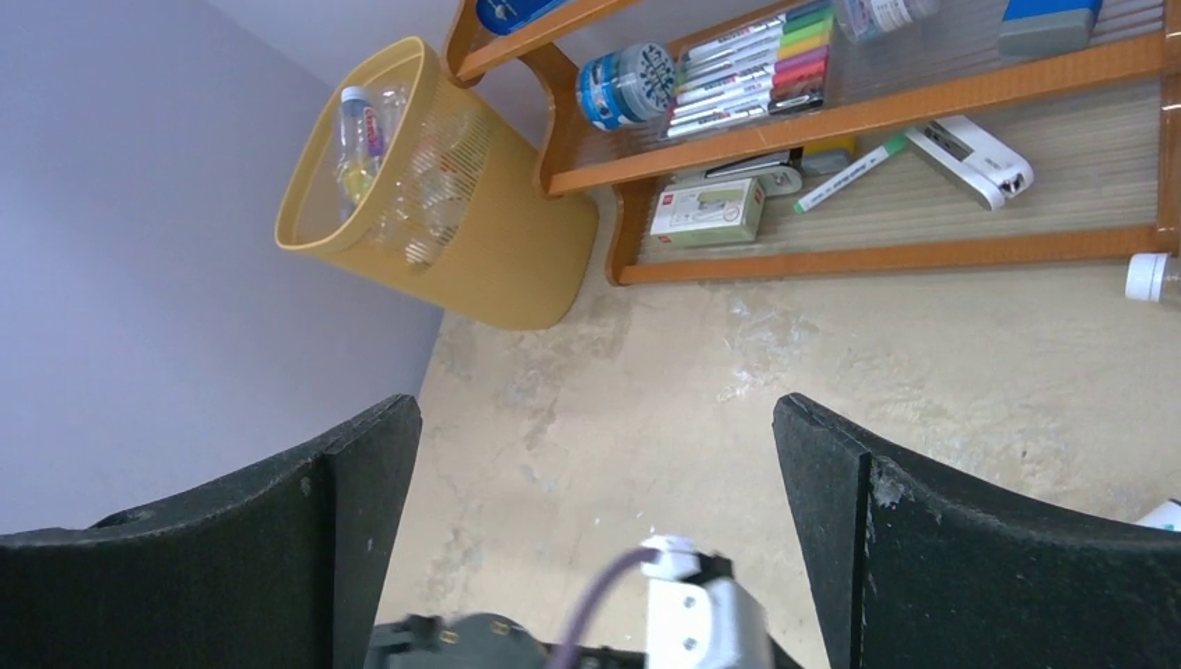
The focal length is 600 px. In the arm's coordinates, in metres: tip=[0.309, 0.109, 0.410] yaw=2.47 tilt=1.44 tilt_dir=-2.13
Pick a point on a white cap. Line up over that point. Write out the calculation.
White cap: at (1145, 271)
Going straight down, the gripper lands at: (965, 577)
Gap right in the image ~ 0.157 m
Gap up in the image ~ 0.161 m
Image right, in the arm's axes = (cos(yaw), sin(yaw)) = (cos(2.47), sin(2.47)) = (-0.783, 0.622)
Image up, in the arm's axes = (-sin(yaw), cos(yaw)) = (-0.622, -0.783)
Move = gap right * image right + gap up * image up = 0.157 * (-0.783, 0.622) + 0.161 * (-0.622, -0.783) = (-0.223, -0.028) m
Target = tip + move = (0.309, 0.109) + (-0.223, -0.028) = (0.086, 0.081) m
Length of the move = sqrt((-0.223)**2 + (-0.028)**2) = 0.225 m
Lined up before moving (within 0.02 m)? 0.225 >= 0.02, so no
